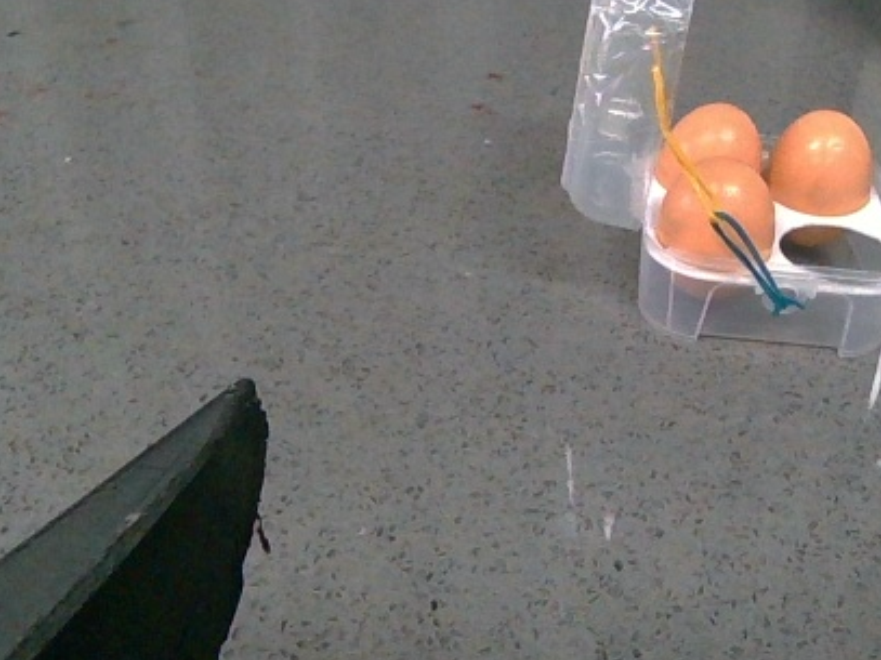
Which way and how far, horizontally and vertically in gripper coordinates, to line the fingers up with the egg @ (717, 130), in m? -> It's 0.061 metres to the right and 0.065 metres down in the gripper's frame.
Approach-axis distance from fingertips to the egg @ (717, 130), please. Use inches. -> Estimated 9.2 inches.
